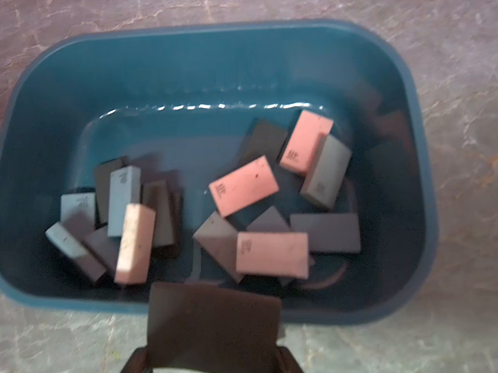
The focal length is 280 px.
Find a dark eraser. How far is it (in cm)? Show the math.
Position in the image: (213, 328)
Endpoints: (148, 321), (275, 341)
Size in the image = √((275 - 148)² + (341 - 321)²) = 129 px
Actual size ≈ 4.3 cm
Depth = focal length · actual size / size in the image = 280 · 4.3 / 129 = 9.3 cm
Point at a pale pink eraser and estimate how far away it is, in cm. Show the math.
Position in the image: (249, 184)
Endpoints: (214, 200), (272, 172)
Size in the image = √((272 - 214)² + (200 - 172)²) = 64 px
Actual size ≈ 4.5 cm
Depth = focal length · actual size / size in the image = 280 · 4.5 / 64 = 19.7 cm
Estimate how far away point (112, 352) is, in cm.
19.8
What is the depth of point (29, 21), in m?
0.29
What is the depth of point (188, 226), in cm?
21.3
